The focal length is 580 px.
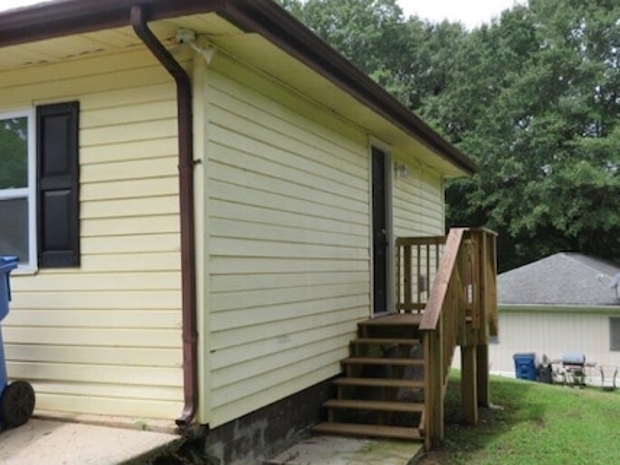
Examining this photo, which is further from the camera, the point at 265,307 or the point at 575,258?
the point at 575,258

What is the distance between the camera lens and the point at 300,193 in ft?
16.9

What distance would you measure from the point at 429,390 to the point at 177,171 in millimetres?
2680

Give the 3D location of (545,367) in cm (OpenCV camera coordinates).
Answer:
(670, 383, 1592)

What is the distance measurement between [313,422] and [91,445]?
224 centimetres

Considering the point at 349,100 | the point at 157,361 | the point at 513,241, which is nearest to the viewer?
the point at 157,361

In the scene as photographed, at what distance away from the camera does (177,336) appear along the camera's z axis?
149 inches

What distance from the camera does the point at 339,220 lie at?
19.5 feet

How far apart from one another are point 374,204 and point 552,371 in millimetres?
11622

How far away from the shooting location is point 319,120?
5552mm

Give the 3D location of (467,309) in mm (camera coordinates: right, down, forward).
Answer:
(1698, 829, 6130)

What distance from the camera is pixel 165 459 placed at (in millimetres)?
3444

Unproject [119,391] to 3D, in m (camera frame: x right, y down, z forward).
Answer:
(-1.26, 1.07, 3.94)

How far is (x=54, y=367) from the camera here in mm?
4189

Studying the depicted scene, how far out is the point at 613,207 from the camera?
20.7 m

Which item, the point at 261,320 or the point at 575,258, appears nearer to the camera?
the point at 261,320

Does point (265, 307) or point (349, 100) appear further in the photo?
point (349, 100)

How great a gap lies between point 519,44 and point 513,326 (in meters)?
13.2

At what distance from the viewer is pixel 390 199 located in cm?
732

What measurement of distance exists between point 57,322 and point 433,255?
597 cm

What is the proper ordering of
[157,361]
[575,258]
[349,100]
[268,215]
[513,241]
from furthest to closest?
1. [513,241]
2. [575,258]
3. [349,100]
4. [268,215]
5. [157,361]

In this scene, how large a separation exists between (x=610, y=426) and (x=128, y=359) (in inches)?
199

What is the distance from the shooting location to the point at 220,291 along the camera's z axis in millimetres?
3922
